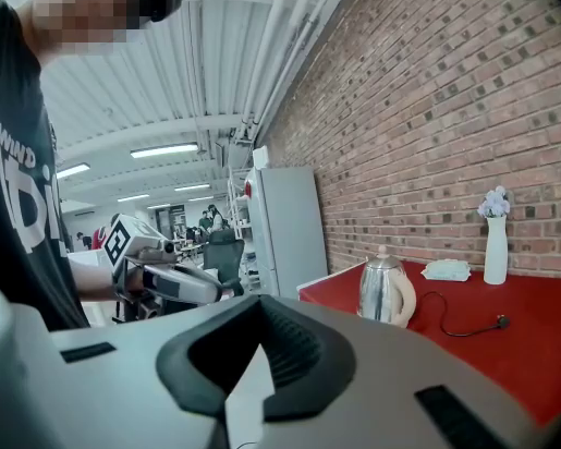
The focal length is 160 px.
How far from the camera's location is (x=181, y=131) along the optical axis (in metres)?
2.15

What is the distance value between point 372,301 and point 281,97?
2.30 m

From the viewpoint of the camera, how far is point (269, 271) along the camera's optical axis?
4.403 ft

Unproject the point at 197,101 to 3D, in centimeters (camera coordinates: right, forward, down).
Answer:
(-112.7, 177.1, -173.4)

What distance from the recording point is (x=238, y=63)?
4.557 feet

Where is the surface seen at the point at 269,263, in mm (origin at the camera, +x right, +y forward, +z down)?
(-85, 1330, 318)

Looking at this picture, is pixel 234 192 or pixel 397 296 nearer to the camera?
pixel 397 296

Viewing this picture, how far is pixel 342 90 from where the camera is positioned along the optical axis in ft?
3.17

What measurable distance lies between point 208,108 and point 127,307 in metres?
2.85

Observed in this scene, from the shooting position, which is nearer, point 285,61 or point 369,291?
point 369,291

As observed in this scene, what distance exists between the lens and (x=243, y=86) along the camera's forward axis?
5.869 feet

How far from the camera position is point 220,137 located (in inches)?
118.24

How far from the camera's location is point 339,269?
4.788 ft

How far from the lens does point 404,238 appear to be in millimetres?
845

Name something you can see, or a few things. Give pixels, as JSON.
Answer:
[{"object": "dark cord", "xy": [502, 322]}]

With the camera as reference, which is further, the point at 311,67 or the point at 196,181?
the point at 196,181

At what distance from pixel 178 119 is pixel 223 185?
1937mm

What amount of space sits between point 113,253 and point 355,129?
1.32 meters
